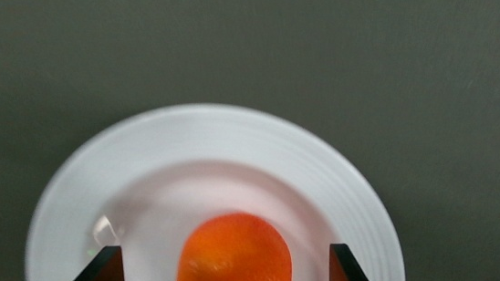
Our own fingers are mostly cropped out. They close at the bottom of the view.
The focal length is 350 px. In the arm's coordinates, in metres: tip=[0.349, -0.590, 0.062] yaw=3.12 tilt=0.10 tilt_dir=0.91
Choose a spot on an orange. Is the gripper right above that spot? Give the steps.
Orange: pixel (233, 276)
Where the gripper would land: (229, 260)
Gap right in the image ≈ 0.001 m
Gap up in the image ≈ -0.007 m
Image right, in the arm's axes = (cos(yaw), sin(yaw)) = (cos(3.12), sin(3.12)) = (-1.000, 0.022)
Image up, in the arm's axes = (-sin(yaw), cos(yaw)) = (-0.022, -1.000)
Move = gap right · image right + gap up · image up = 0.001 · (-1.000, 0.022) + (-0.007) · (-0.022, -1.000) = (-0.001, 0.007) m
Target = tip + move = (0.349, -0.590) + (-0.001, 0.007) = (0.348, -0.583) m
Distance to move = √((-0.001)² + 0.007²) = 0.007 m
Lined up (within 0.02 m)? 0.007 < 0.02, so yes
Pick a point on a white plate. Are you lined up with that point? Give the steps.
White plate: pixel (210, 130)
Where the gripper would land: (229, 260)
Gap right in the image ≈ -0.013 m
Gap up in the image ≈ 0.059 m
Image right, in the arm's axes = (cos(yaw), sin(yaw)) = (cos(3.12), sin(3.12)) = (-1.000, 0.022)
Image up, in the arm's axes = (-sin(yaw), cos(yaw)) = (-0.022, -1.000)
Move = gap right · image right + gap up · image up = -0.013 · (-1.000, 0.022) + 0.059 · (-0.022, -1.000) = (0.012, -0.059) m
Target = tip + move = (0.349, -0.590) + (0.012, -0.059) = (0.361, -0.649) m
Distance to move = √(0.012² + (-0.059)²) = 0.060 m
Lined up (within 0.02 m)? 0.060 ≥ 0.02, so no
